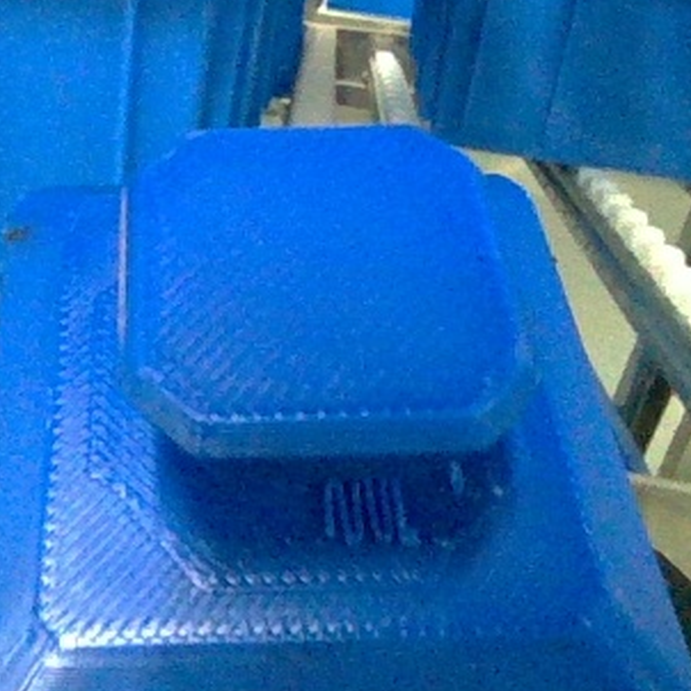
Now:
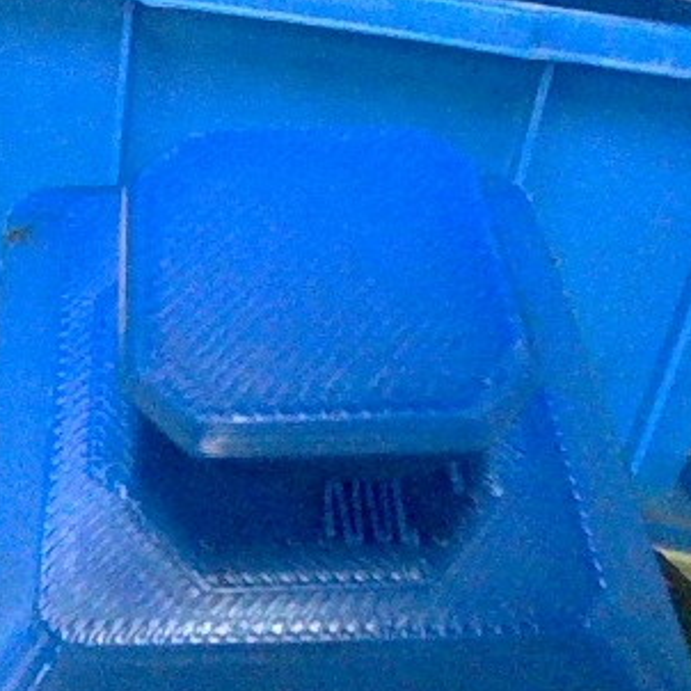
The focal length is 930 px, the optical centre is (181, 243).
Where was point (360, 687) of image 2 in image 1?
on the gripper
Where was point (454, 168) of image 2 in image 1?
on the gripper
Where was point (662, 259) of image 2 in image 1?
[76, 136]
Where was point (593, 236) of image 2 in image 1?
[16, 117]
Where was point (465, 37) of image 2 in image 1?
out of view
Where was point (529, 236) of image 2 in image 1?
on the gripper
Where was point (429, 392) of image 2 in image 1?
on the gripper
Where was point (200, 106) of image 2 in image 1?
out of view
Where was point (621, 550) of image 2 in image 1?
on the gripper
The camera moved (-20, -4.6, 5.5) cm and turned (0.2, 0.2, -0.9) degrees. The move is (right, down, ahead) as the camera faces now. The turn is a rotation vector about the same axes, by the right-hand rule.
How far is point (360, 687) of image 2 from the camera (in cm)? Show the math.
Same point in image 1: it moves with the camera, so can't triangulate
Depth by eye ≈ 5.9 cm
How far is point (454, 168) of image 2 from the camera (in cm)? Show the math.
Same point in image 1: it moves with the camera, so can't triangulate
Depth by eye ≈ 7.5 cm
